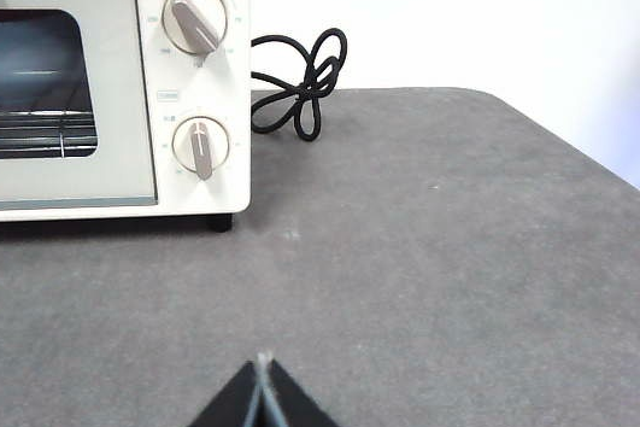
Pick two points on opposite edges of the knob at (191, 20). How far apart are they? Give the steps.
Physical size ≈ 3.5 cm
Edge pixels: (164, 20), (225, 20)
Apparent size = 225 - 164 = 61 px
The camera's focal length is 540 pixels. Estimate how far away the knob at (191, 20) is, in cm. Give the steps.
Distance = focal length × physical size / apparent size = 540 × 3.5 / 61 = 31.0 cm
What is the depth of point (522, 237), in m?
0.427
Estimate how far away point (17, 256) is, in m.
0.377
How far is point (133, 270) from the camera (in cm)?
36.9
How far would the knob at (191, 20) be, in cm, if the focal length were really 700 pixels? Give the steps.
Distance = focal length × physical size / apparent size = 700 × 3.5 / 61 = 40.2 cm
